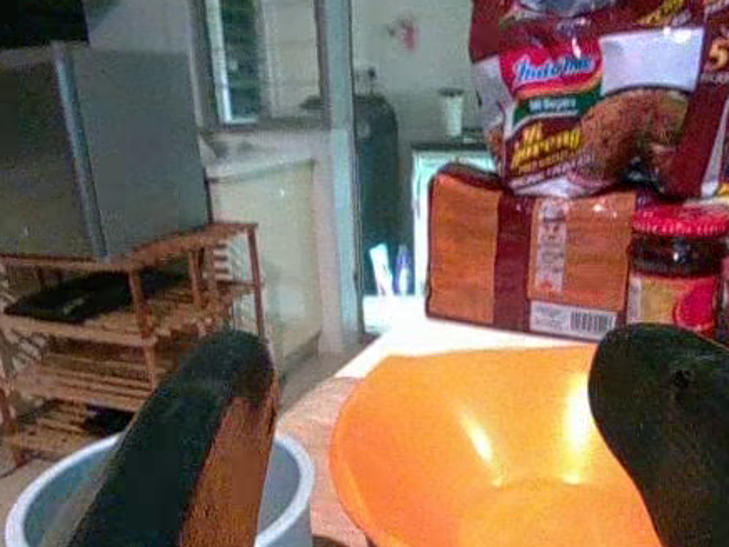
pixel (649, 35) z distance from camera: 0.431 m
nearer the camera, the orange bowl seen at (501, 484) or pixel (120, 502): pixel (120, 502)
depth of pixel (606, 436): 0.101 m
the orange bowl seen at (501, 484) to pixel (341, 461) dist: 0.092 m
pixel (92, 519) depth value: 0.059 m
